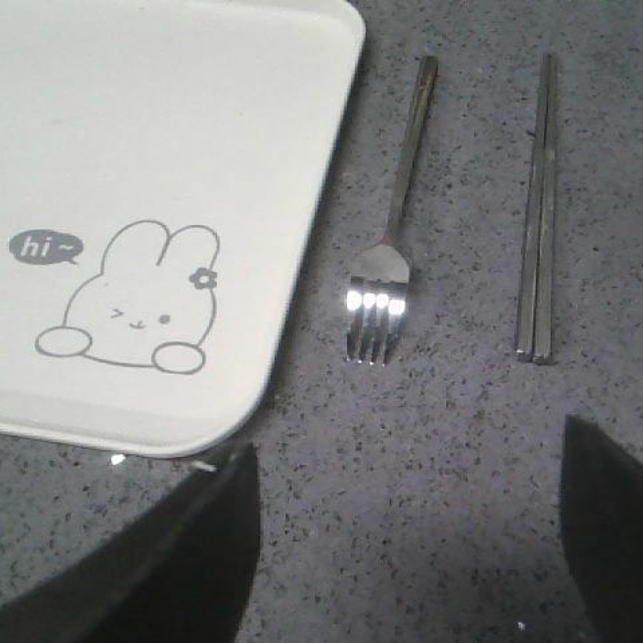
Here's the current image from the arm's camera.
Relative to the white plate @ 157,134, is the gripper positioned on the left or the right in this image?
Answer: Right
With this view, which vertical direction should the gripper go to avoid bumping into the white plate @ 157,134?
Answer: Down
Would a 40 centimeters advance of the gripper push its fingertips past the spot where they're even with the white plate @ 157,134?
Answer: Yes
